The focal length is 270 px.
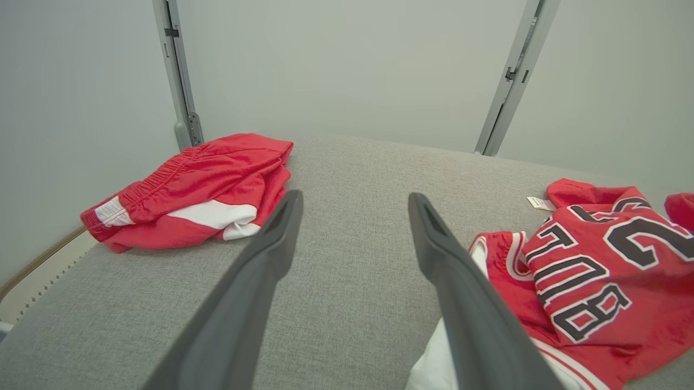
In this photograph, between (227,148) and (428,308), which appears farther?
(227,148)

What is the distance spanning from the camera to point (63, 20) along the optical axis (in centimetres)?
43.7

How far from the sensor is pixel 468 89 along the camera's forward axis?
0.772 metres

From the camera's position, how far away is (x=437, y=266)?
0.255 ft

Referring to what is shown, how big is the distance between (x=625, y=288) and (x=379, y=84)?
2.375 ft

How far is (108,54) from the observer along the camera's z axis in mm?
536

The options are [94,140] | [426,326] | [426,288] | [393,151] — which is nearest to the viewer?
[426,326]

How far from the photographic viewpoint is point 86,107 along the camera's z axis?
0.509 m

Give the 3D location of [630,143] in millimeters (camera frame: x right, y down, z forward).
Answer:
(889, -135, 778)

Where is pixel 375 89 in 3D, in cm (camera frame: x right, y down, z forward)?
(9.2, -29.6, 80.3)

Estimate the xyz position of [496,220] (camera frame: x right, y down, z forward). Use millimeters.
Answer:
(182, 40, 316)

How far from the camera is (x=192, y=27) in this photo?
76.6cm

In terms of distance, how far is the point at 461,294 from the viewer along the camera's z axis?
6.6cm

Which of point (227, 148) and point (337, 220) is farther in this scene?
point (227, 148)

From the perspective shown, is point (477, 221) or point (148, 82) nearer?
point (477, 221)

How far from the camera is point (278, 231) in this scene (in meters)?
0.082

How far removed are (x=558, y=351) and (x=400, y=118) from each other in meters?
0.738

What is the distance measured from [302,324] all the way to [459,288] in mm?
169

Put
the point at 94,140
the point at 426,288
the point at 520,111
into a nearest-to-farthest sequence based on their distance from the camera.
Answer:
the point at 426,288, the point at 94,140, the point at 520,111

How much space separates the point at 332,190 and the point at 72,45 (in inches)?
22.57

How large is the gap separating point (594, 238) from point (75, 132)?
2.602 feet

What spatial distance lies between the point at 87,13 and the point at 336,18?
21.53 inches

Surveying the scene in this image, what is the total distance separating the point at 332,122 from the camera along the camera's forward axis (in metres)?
0.870
